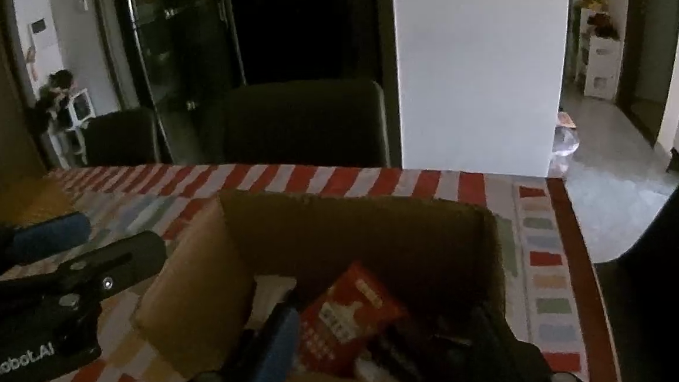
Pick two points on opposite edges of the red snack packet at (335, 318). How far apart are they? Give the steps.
Real size ≈ 5.5 cm
Opposite edges: (316, 299), (364, 346)
Size in pixels = √((364 - 316)² + (346 - 299)²) = 67 px
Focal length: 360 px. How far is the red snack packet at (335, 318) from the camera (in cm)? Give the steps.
Distance from the camera = focal length × real size / size in pixels = 360 × 5.5 / 67 = 29.6 cm
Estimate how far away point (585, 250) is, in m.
0.419
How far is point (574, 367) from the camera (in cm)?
29.4
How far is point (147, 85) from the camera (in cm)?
158.7
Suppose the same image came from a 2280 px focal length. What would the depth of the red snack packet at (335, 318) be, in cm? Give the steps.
Distance from the camera = focal length × real size / size in pixels = 2280 × 5.5 / 67 = 187.2 cm
